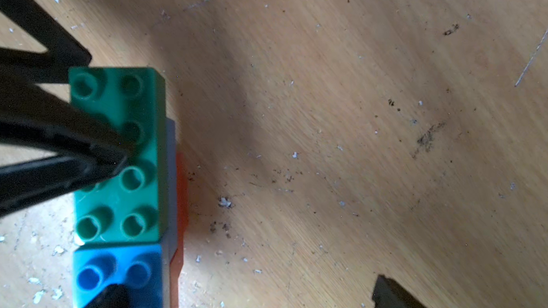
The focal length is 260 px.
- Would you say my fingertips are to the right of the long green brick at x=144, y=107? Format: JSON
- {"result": true}
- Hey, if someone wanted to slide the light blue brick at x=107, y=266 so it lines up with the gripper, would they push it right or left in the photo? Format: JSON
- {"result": "right"}
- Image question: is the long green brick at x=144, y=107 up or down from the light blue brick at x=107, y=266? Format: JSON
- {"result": "up"}
